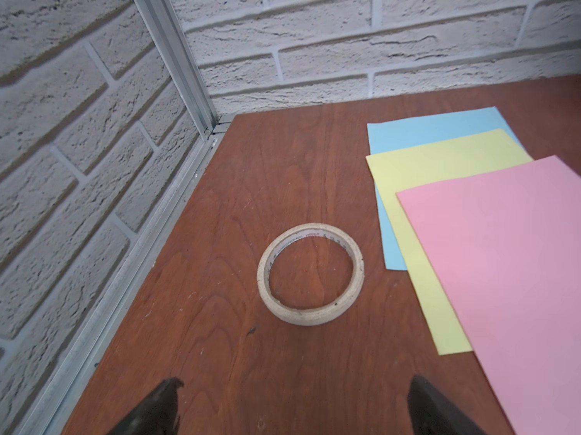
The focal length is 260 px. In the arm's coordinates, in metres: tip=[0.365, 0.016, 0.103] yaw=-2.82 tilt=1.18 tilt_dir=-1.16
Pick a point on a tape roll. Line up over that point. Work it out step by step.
Tape roll: pixel (311, 273)
Where the gripper would land: (326, 423)
Offset right in the picture ≈ -0.005 m
Offset up in the picture ≈ 0.106 m
Picture right, in the arm's axes = (cos(yaw), sin(yaw)) = (cos(-2.82), sin(-2.82)) = (-0.949, -0.316)
Picture up, in the arm's axes = (-sin(yaw), cos(yaw)) = (0.316, -0.949)
Move = offset right × picture right + offset up × picture up = -0.005 × (-0.949, -0.316) + 0.106 × (0.316, -0.949) = (0.038, -0.099) m
New position = tip + move = (0.365, 0.016) + (0.038, -0.099) = (0.403, -0.083) m
Length of the move = √(0.038² + (-0.099)²) = 0.106 m
Already lined up (within 0.02 m)? 0.106 ≥ 0.02, so no
